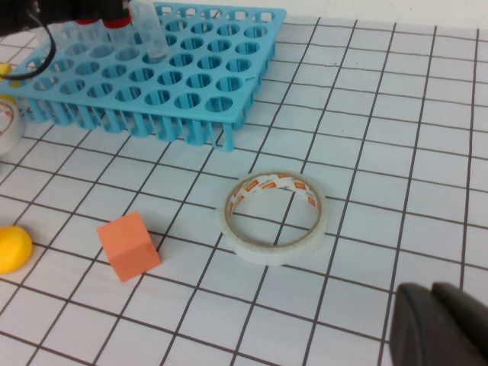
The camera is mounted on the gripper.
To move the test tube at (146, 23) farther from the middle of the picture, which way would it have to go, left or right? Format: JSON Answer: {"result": "left"}
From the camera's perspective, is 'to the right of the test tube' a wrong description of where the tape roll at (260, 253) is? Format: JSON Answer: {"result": "no"}
